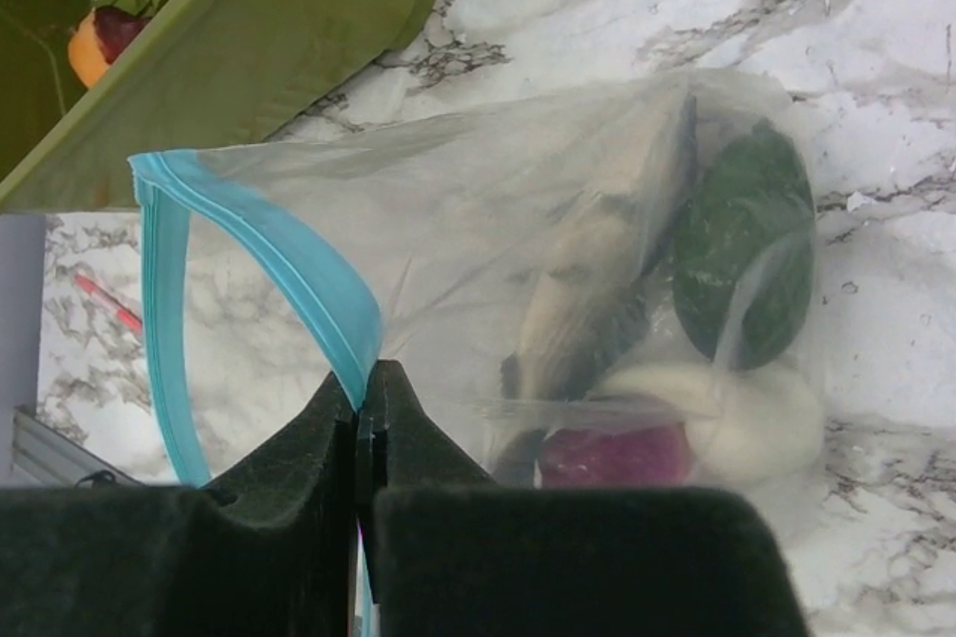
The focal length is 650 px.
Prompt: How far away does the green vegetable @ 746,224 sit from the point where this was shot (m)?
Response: The depth is 0.277 m.

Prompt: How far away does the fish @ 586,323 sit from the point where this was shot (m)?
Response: The depth is 0.273 m.

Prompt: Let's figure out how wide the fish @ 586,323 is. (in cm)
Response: Around 4.5 cm across.

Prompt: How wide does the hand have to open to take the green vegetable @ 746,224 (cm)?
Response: 6.2 cm, roughly.

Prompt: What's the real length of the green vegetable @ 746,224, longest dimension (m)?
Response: Around 0.102 m long.

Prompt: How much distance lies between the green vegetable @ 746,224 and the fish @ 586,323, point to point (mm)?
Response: ~82 mm

